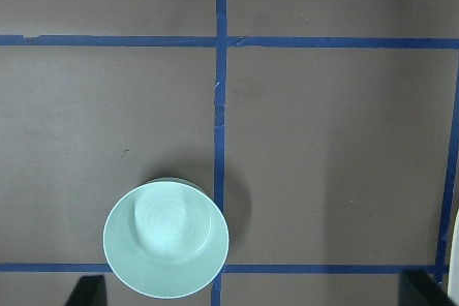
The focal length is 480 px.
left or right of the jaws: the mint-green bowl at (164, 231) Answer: left
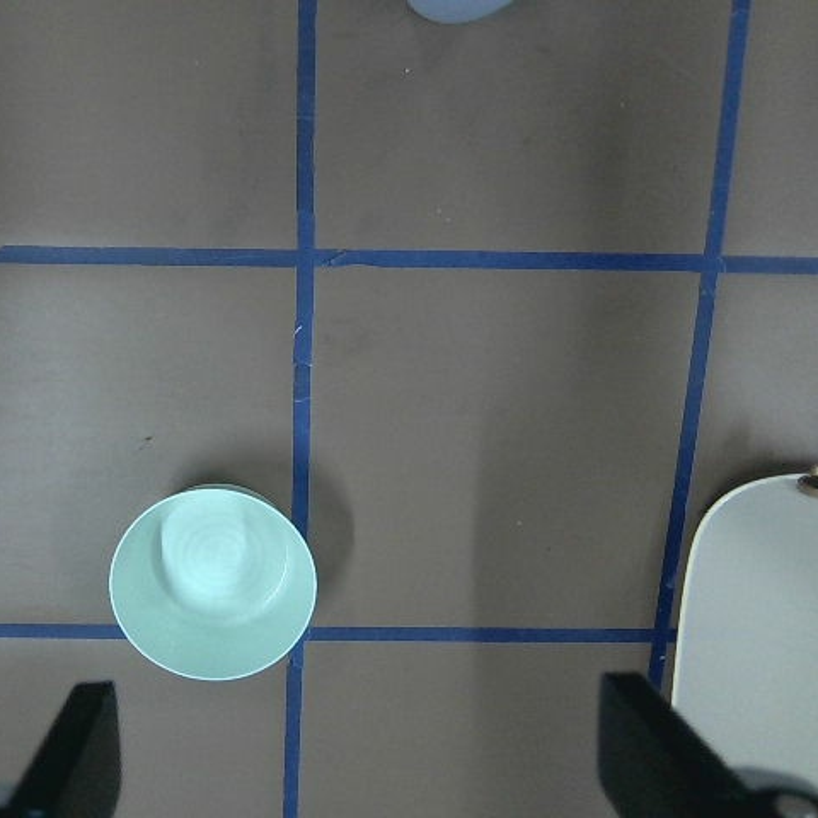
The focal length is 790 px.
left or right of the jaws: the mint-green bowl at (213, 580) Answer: left
